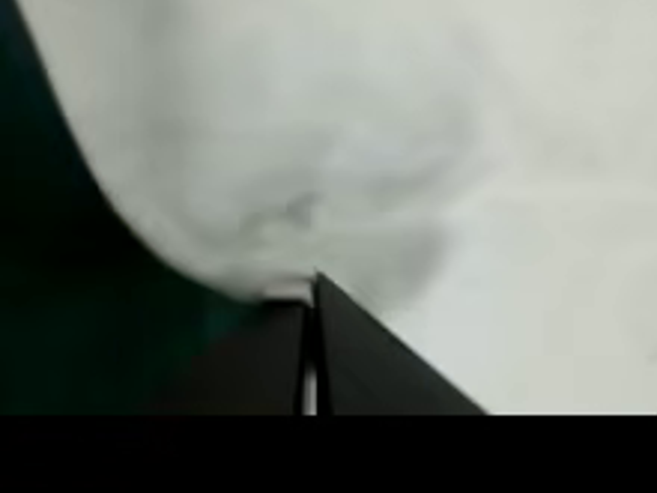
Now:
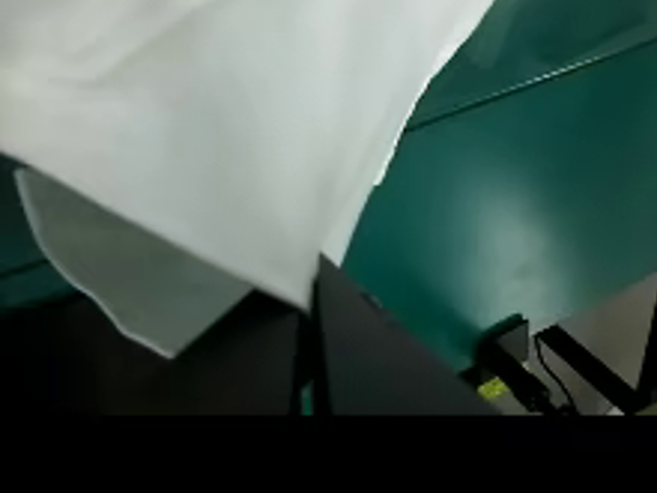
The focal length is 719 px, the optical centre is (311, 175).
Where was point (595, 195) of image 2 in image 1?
out of view
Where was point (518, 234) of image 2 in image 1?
out of view
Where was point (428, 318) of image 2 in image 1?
out of view
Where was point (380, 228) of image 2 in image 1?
out of view
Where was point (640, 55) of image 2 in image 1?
out of view
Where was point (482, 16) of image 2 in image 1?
out of view
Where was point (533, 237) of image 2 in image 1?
out of view
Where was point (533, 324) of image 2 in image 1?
out of view
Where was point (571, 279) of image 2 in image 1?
out of view
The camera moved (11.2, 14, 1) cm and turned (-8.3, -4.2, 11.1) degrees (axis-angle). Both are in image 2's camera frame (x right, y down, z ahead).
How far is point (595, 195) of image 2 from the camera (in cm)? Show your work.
Match in image 1: out of view, so can't triangulate
Estimated depth ≈ 44.3 cm
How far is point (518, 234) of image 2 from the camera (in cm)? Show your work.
Match in image 1: out of view, so can't triangulate
Estimated depth ≈ 42.3 cm
